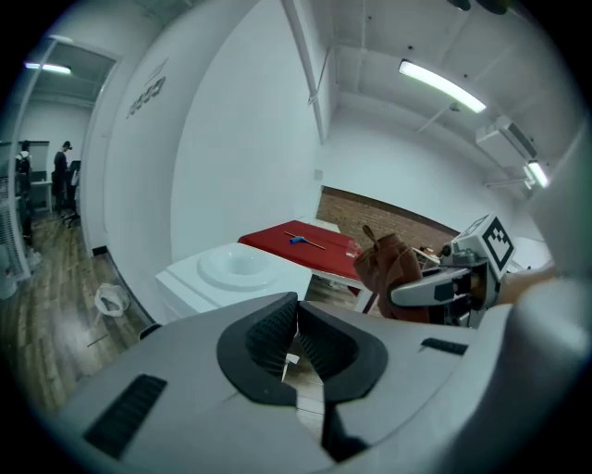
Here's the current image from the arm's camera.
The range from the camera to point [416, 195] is 2.083 m.
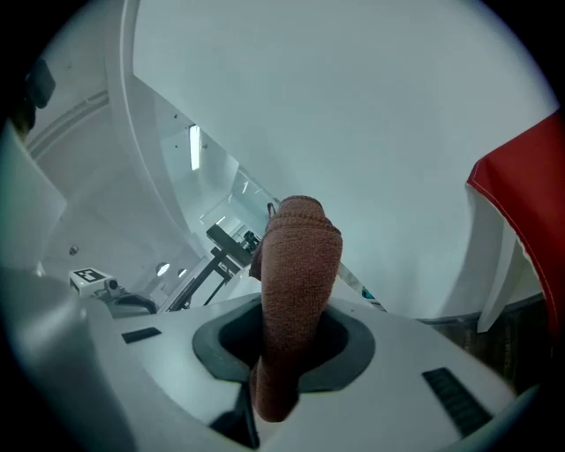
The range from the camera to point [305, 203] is 0.095 m.
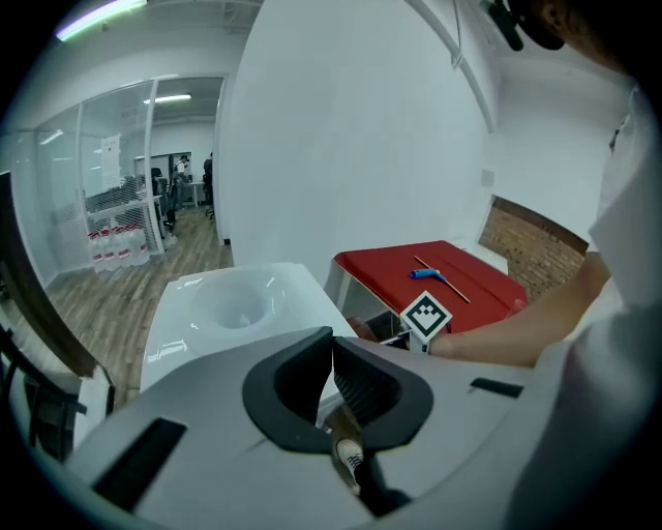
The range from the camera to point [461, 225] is 1.409 m.
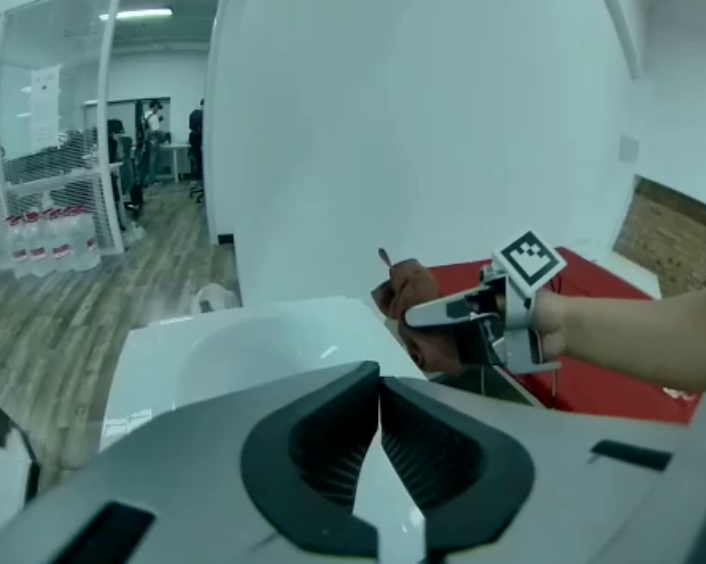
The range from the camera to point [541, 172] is 0.662 m.
